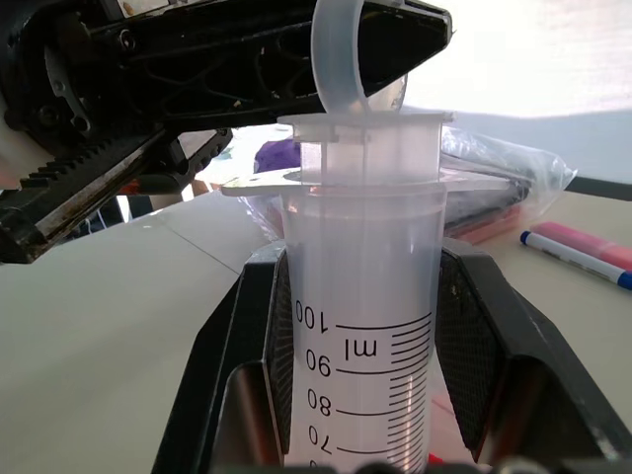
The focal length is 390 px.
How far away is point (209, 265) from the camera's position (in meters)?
0.465

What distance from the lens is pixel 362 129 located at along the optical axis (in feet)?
0.242

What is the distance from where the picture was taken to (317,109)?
87 mm

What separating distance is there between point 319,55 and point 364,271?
42mm

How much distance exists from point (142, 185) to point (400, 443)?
97 mm

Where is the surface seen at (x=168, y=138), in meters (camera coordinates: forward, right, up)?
(0.107, -0.039, 0.027)

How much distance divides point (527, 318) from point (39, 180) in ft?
0.330

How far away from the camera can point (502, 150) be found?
1.522 feet

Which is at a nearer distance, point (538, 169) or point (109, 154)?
point (109, 154)

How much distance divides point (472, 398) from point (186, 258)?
1.503ft

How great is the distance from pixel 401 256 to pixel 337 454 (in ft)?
0.162

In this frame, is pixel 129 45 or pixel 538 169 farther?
pixel 538 169

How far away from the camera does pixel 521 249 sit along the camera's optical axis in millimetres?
408

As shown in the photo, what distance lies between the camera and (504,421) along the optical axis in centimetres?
6.2

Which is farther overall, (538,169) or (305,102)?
(538,169)

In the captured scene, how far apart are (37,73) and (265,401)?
0.096 meters

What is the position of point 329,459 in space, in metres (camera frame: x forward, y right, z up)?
(0.090, 0.004, -0.052)

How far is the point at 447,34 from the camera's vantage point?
8.5 cm

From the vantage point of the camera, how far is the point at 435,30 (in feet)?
0.275

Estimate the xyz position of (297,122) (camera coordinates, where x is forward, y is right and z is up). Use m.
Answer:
(0.080, -0.003, 0.024)

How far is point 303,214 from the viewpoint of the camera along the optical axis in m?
0.081
